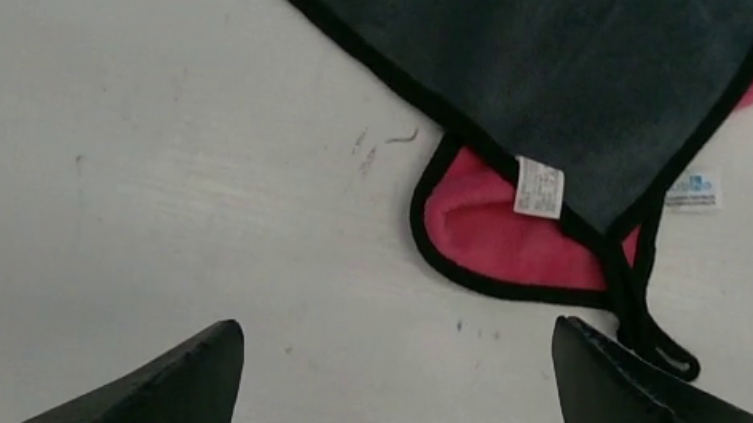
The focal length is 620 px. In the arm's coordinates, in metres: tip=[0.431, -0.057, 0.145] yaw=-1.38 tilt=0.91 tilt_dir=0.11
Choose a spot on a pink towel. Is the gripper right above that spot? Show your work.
Pink towel: pixel (509, 256)
Spot straight below the gripper: (377, 297)
Gap right in the picture ≈ 0.060 m
Gap up in the picture ≈ 0.019 m
Picture right, in the arm's axes = (cos(yaw), sin(yaw)) = (cos(-1.38), sin(-1.38)) = (0.190, -0.982)
Picture up, in the arm's axes = (-sin(yaw), cos(yaw)) = (0.982, 0.190)
Move = gap right × picture right + gap up × picture up = 0.060 × (0.190, -0.982) + 0.019 × (0.982, 0.190) = (0.030, -0.055) m
Goal = tip + move = (0.431, -0.057) + (0.030, -0.055) = (0.461, -0.112) m
Length of the move = √(0.030² + (-0.055)²) = 0.063 m
Lined up (within 0.02 m)? 0.063 ≥ 0.02, so no
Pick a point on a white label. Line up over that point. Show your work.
White label: pixel (541, 184)
Spot straight below the gripper: (377, 297)
Gap right in the picture ≈ 0.071 m
Gap up in the picture ≈ 0.051 m
Picture right, in the arm's axes = (cos(yaw), sin(yaw)) = (cos(-1.38), sin(-1.38)) = (0.190, -0.982)
Picture up, in the arm's axes = (-sin(yaw), cos(yaw)) = (0.982, 0.190)
Move = gap right × picture right + gap up × picture up = 0.071 × (0.190, -0.982) + 0.051 × (0.982, 0.190) = (0.064, -0.060) m
Goal = tip + move = (0.431, -0.057) + (0.064, -0.060) = (0.495, -0.117) m
Length of the move = √(0.064² + (-0.060)²) = 0.088 m
Lined up already (within 0.02 m)? 0.088 ≥ 0.02, so no
